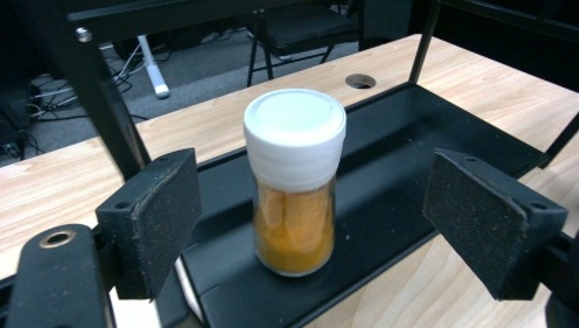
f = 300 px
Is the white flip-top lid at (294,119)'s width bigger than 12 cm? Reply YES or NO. NO
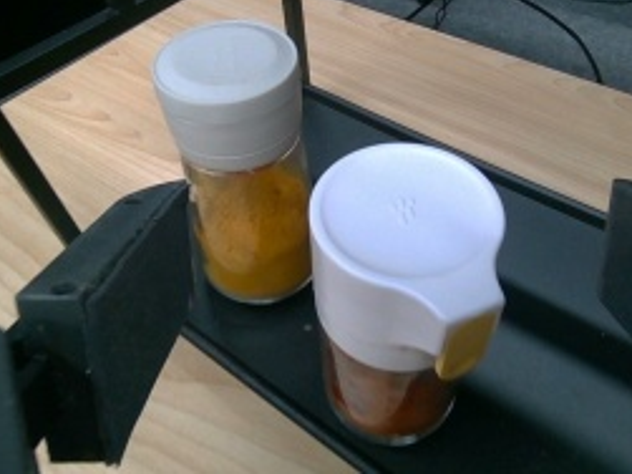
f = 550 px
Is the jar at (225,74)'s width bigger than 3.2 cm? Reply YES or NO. YES
